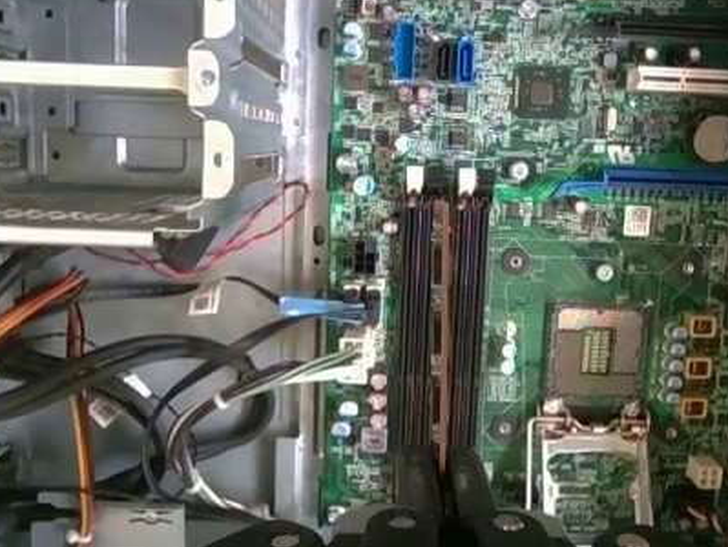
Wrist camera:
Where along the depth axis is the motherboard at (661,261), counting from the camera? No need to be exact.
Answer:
31 cm
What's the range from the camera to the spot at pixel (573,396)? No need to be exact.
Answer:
32 cm
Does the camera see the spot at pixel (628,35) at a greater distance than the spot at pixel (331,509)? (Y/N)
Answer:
N
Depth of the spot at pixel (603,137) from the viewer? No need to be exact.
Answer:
30 cm
